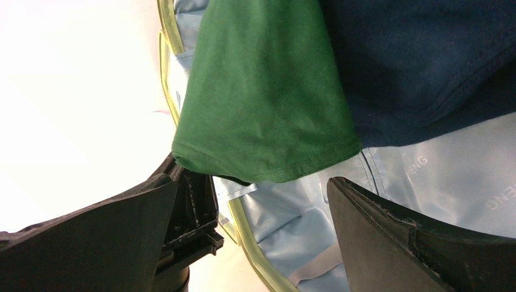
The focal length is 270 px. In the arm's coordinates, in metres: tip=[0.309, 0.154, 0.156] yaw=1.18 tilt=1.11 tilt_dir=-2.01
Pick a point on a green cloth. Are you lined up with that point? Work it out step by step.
Green cloth: pixel (266, 129)
Spot straight below the gripper: (318, 150)
Gap right in the picture ≈ -0.029 m
Gap up in the picture ≈ 0.002 m
Picture right, in the arm's axes = (cos(yaw), sin(yaw)) = (cos(1.18), sin(1.18)) = (0.381, 0.925)
Picture up, in the arm's axes = (-sin(yaw), cos(yaw)) = (-0.925, 0.381)
Move = gap right × picture right + gap up × picture up = -0.029 × (0.381, 0.925) + 0.002 × (-0.925, 0.381) = (-0.013, -0.026) m
New position = tip + move = (0.309, 0.154) + (-0.013, -0.026) = (0.296, 0.128) m
Length of the move = √((-0.013)² + (-0.026)²) = 0.029 m
Lined up (within 0.02 m)? 0.029 ≥ 0.02, so no
